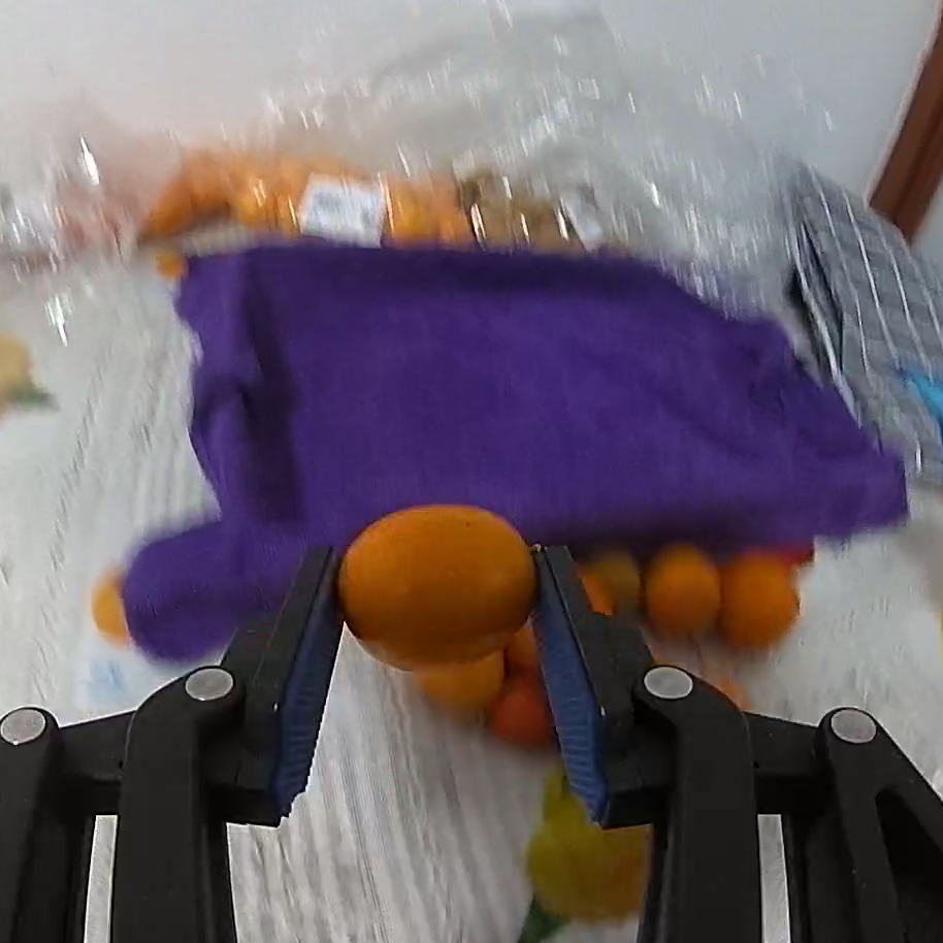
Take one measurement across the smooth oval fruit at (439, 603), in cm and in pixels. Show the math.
Physical size ≈ 2.8 cm
Edges: (428, 507), (446, 662)
Apparent size = √((446 − 428)² + (662 − 507)²) = 156 px
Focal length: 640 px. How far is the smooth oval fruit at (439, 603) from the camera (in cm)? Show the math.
Depth = focal length × physical size / apparent size = 640 × 2.8 / 156 = 11.5 cm
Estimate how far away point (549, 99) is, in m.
0.439
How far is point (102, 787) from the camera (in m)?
0.060
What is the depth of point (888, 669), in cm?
22.7
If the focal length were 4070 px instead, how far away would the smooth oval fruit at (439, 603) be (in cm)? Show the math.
Depth = focal length × physical size / apparent size = 4070 × 2.8 / 156 = 73.1 cm
